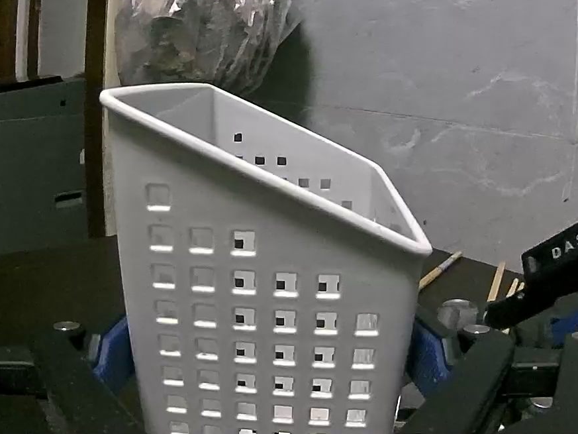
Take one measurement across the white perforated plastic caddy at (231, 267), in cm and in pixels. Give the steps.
Actual size: about 6.9 cm
Edge pixels: (120, 270), (423, 262)
Size in pixels = sqrt((423 - 120)^2 + (270 - 262)^2) = 303 px
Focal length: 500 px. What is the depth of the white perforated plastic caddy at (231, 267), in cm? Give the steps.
Depth = focal length * actual size / size in pixels = 500 * 6.9 / 303 = 11.4 cm
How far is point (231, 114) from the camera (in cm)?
19.9
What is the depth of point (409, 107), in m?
0.550
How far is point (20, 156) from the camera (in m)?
1.004
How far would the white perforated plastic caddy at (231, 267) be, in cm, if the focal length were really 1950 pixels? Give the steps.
Depth = focal length * actual size / size in pixels = 1950 * 6.9 / 303 = 44.4 cm
